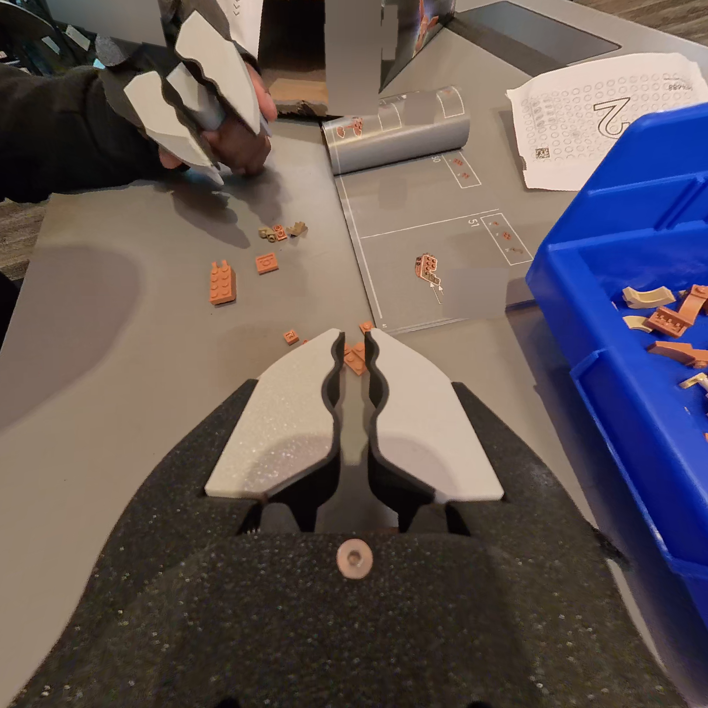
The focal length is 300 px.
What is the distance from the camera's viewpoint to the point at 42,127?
0.278m

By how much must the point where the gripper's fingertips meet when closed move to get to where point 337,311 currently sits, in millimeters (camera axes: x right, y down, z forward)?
(-11, -20, 66)

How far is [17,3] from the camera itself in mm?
1163

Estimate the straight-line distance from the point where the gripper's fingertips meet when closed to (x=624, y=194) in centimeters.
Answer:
13.3

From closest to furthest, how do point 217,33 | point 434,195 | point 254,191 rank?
point 217,33 → point 434,195 → point 254,191

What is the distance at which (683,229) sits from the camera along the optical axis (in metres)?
0.145

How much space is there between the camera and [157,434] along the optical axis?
0.178 m

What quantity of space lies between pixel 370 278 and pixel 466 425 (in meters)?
0.157

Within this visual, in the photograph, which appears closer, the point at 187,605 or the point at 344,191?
the point at 187,605

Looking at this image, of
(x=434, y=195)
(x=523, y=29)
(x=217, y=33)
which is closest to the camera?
(x=217, y=33)

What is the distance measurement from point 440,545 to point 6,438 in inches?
10.60

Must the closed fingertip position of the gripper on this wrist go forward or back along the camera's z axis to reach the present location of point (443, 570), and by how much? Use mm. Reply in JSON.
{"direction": "back", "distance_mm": 96}

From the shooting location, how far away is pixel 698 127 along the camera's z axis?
0.361 feet

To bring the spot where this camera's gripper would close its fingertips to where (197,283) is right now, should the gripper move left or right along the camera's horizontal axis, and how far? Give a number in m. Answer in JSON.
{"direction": "left", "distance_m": 0.125}

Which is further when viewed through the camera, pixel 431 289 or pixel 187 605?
pixel 431 289

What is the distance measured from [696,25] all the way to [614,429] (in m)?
4.109

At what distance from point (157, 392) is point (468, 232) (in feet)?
0.820

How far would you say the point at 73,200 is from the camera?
0.320 metres

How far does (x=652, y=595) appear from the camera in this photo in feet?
0.397

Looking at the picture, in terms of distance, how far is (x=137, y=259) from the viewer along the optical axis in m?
0.260

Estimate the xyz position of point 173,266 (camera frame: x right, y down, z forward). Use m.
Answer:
(-0.152, -0.073, 0.250)

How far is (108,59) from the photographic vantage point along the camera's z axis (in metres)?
0.200

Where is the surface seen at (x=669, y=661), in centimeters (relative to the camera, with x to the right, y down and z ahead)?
(11.8, 11.6, 11.2)

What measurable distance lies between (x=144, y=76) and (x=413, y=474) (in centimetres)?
28.8

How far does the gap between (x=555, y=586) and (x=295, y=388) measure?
0.073m

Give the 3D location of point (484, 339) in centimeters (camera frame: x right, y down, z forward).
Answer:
(8.2, -0.9, 18.7)

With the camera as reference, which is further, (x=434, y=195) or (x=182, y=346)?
(x=434, y=195)
